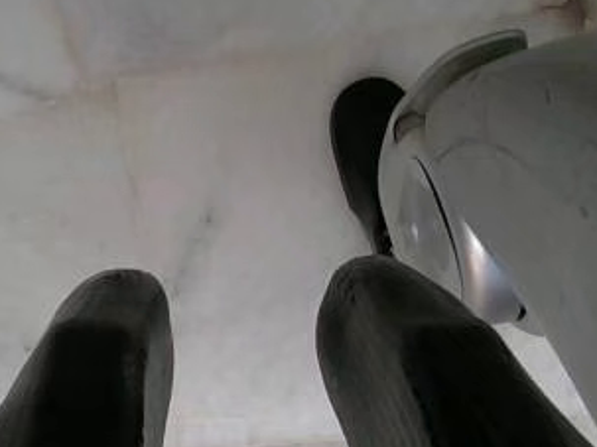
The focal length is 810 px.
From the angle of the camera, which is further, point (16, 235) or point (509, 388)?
point (16, 235)

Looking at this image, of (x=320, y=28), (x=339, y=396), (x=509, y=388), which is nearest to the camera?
(x=509, y=388)

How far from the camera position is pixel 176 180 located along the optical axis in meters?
0.653

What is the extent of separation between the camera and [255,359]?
0.668 m

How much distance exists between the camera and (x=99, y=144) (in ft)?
2.134

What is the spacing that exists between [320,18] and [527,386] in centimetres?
59.3

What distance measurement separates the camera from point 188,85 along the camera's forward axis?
0.644m

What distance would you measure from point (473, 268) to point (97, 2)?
43.9 centimetres

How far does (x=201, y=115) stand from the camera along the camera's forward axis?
0.647 metres

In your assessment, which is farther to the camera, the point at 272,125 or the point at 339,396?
the point at 272,125

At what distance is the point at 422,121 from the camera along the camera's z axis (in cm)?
38.3

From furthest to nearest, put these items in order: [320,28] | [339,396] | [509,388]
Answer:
1. [320,28]
2. [339,396]
3. [509,388]

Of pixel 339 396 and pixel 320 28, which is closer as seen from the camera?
pixel 339 396

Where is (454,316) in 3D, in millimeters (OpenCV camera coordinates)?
(15, 9, 82)

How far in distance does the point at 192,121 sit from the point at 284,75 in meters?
0.082

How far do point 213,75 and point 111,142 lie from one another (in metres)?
0.101

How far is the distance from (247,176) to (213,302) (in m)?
0.109

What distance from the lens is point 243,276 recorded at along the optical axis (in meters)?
0.661

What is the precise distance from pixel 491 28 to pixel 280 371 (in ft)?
1.045

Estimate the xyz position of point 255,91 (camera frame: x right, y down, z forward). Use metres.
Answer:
(-0.036, -0.106, 0.644)

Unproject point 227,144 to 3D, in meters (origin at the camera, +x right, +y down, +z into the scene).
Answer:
(-0.058, -0.064, 0.649)

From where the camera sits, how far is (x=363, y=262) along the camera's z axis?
0.318 ft

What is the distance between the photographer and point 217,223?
0.656m
